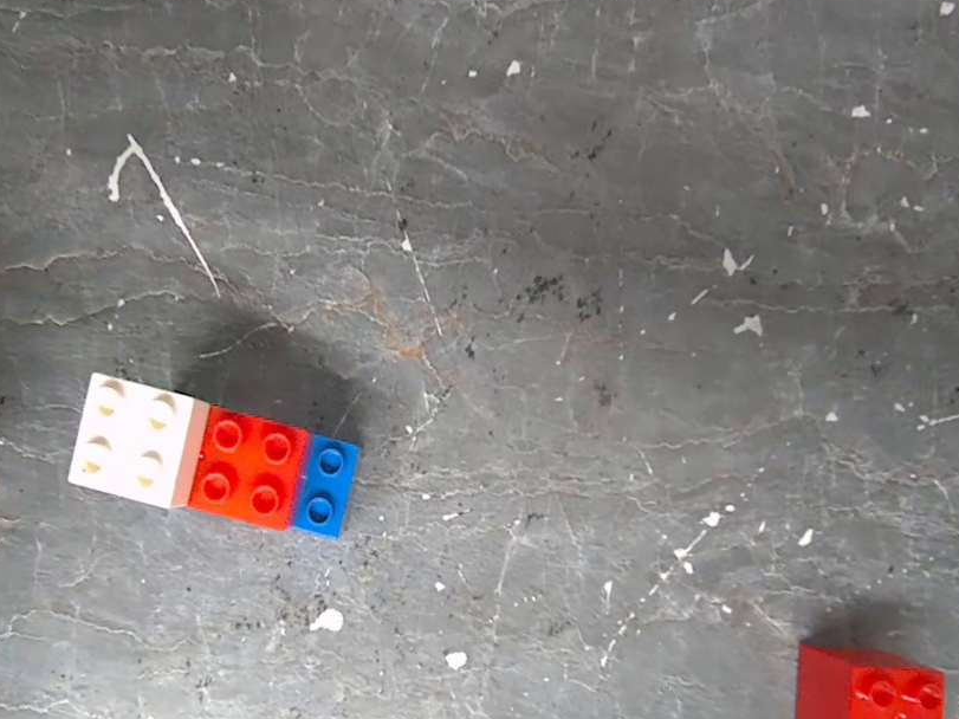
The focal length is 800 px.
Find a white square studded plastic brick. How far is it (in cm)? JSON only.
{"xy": [143, 427], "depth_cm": 23.5}
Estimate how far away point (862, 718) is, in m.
0.273
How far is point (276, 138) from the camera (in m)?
0.312
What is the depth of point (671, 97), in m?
0.314
